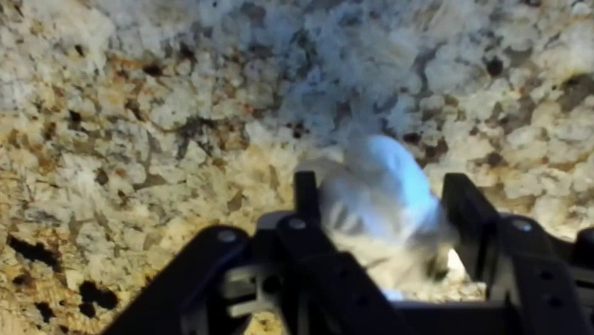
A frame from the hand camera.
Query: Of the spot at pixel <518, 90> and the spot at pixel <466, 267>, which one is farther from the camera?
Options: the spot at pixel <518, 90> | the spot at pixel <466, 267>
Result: the spot at pixel <518, 90>
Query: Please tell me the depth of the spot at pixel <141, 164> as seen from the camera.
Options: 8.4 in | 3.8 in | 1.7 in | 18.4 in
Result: 8.4 in
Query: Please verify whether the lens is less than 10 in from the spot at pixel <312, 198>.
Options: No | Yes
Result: Yes
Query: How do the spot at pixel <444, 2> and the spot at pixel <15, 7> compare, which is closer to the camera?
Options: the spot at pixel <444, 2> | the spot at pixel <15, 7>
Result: the spot at pixel <444, 2>
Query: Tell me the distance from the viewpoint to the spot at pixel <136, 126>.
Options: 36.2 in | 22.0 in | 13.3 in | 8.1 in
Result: 8.1 in
